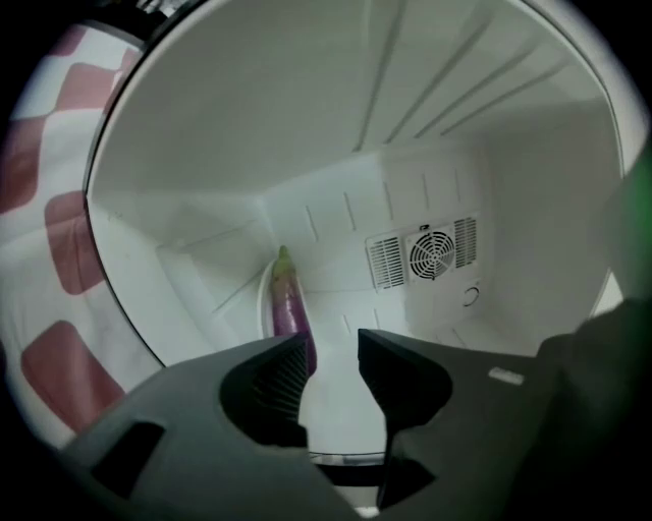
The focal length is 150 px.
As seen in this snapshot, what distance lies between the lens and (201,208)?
0.404 feet

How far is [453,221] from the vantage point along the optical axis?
209 millimetres

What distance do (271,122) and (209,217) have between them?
11.8 cm

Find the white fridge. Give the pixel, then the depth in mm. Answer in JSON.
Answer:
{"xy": [204, 305], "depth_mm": 112}

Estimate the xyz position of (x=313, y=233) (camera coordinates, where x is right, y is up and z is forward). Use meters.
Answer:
(-0.024, 0.041, 0.242)

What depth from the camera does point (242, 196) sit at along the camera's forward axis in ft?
0.634

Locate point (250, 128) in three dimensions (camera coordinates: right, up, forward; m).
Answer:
(-0.046, 0.077, 0.068)

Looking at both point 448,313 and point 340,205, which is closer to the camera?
point 340,205

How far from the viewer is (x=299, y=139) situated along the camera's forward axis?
0.106 meters

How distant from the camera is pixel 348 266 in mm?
257

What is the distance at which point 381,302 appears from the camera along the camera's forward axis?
0.278 meters

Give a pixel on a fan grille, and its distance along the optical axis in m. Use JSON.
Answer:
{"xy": [434, 249], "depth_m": 0.228}

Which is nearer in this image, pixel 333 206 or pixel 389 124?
pixel 389 124

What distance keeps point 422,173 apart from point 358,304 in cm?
24.8

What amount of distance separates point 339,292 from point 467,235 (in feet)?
0.828

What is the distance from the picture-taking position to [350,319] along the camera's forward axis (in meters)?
0.295

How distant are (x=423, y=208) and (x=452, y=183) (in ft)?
0.217

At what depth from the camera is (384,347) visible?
0.068m

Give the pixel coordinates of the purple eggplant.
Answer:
[289, 311]

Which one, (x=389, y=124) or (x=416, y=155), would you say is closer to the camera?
(x=389, y=124)
